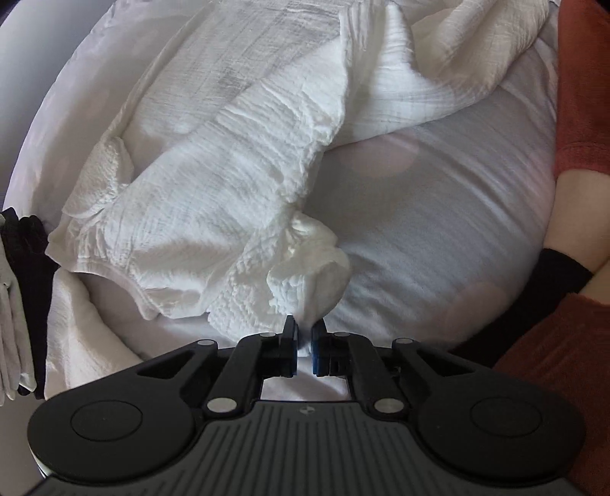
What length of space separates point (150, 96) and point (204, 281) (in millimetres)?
283

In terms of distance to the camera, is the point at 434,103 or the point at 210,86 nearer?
the point at 434,103

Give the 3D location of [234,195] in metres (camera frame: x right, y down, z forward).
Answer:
(-0.062, -0.051, 0.237)

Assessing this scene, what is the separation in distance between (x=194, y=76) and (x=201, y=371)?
1.150ft

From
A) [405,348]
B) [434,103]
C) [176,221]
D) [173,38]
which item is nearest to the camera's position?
[405,348]

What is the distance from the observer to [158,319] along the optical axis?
257mm

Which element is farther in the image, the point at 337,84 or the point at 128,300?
the point at 128,300

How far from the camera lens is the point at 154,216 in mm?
263

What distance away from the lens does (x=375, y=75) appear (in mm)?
186

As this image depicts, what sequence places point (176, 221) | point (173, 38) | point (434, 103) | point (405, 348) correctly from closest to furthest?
1. point (405, 348)
2. point (434, 103)
3. point (176, 221)
4. point (173, 38)

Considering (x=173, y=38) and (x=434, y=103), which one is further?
(x=173, y=38)

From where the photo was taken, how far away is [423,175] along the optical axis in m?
0.20

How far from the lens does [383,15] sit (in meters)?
0.17

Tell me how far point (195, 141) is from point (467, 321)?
0.924 ft

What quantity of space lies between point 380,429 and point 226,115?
256mm

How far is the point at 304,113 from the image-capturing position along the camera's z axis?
0.21 meters

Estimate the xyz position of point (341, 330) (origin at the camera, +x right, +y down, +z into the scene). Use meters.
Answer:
(0.026, 0.057, 0.210)

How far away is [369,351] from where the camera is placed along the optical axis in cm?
9.0

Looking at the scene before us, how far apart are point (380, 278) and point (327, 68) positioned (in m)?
0.17

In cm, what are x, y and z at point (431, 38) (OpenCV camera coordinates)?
(11.5, -19.8, 18.6)

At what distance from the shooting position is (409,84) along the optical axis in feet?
0.59

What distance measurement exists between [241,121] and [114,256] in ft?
0.71

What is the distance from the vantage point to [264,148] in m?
0.23
